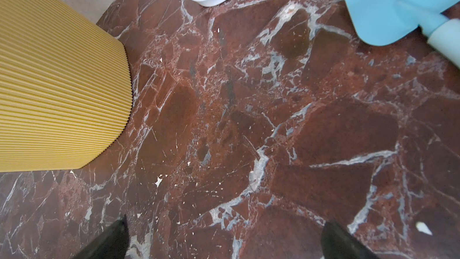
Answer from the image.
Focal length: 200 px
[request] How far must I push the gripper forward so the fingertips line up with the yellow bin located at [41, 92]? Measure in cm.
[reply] 14.1
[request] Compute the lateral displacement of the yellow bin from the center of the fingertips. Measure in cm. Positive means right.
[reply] -19.1
